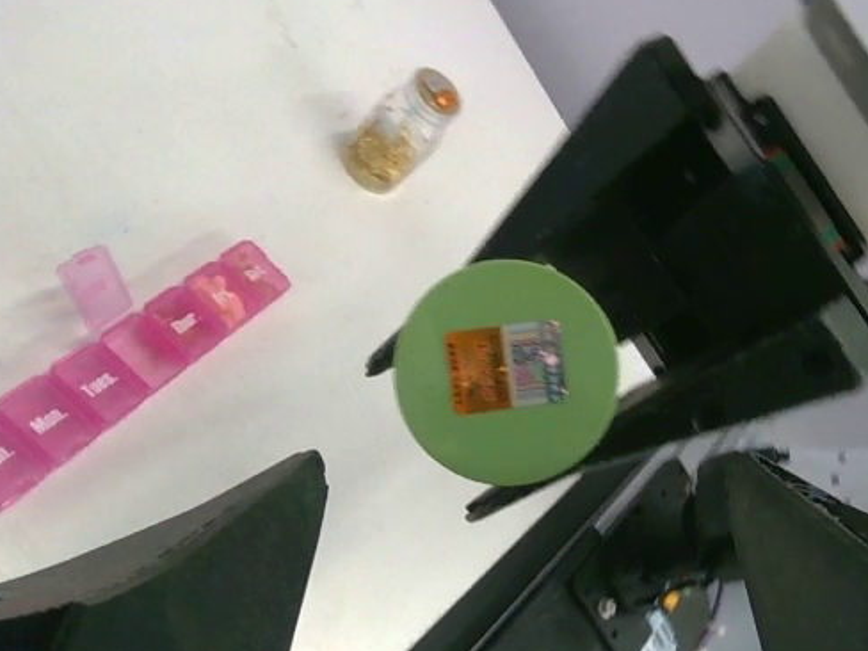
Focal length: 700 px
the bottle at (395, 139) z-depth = 49.9 cm.
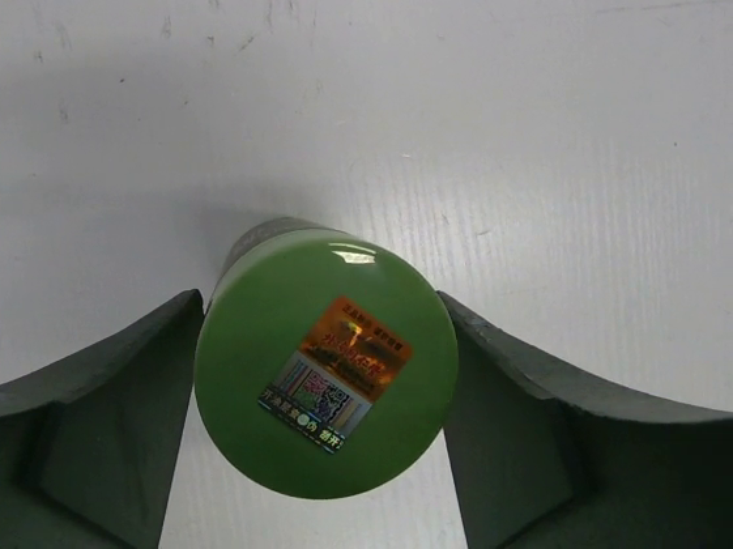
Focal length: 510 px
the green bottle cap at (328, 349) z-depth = 9.4 cm.
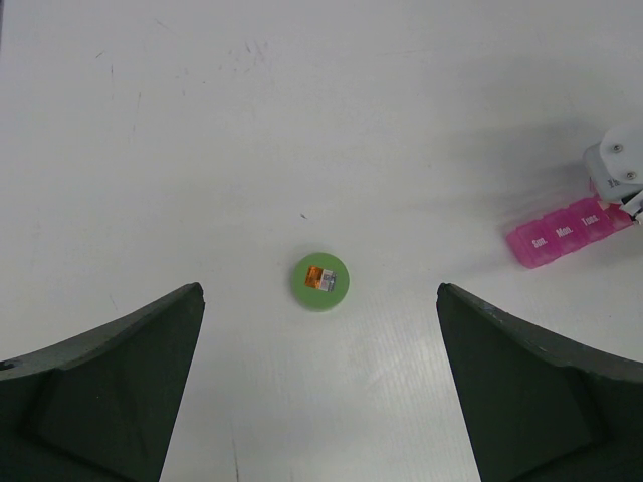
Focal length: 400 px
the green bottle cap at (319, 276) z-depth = 33.1 cm.
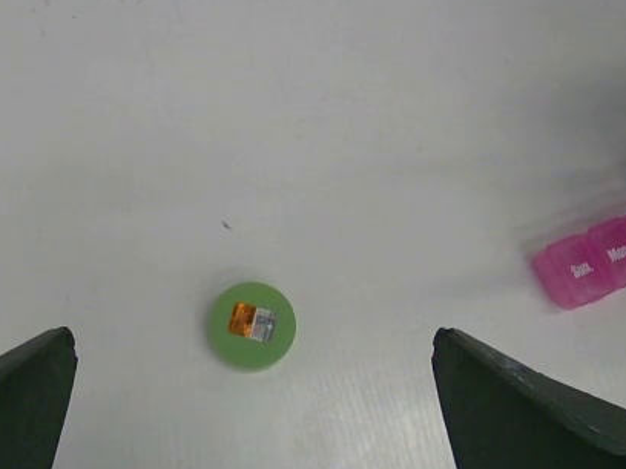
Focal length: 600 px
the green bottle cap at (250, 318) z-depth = 33.3 cm.
